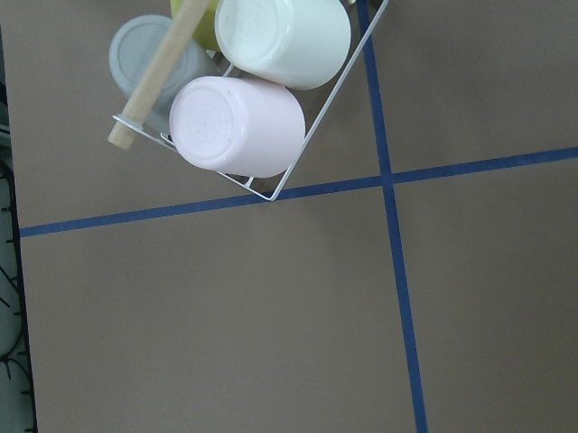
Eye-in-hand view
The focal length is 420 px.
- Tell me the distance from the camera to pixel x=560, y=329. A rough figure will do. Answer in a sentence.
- It's roughly 367 millimetres from the lens.
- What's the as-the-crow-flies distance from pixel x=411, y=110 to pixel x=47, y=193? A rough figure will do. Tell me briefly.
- Close to 387 millimetres.
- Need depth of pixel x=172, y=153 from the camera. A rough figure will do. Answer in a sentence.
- Its depth is about 431 millimetres.
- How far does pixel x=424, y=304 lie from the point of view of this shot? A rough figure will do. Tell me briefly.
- 387 millimetres or so.
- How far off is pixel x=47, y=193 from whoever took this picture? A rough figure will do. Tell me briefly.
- Looks like 453 millimetres.
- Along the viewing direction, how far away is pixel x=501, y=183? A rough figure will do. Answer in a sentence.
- I'd say 379 millimetres.
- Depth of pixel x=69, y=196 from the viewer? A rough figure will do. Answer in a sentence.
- The camera is 448 millimetres from pixel x=69, y=196.
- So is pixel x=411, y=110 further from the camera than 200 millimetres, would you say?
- Yep.
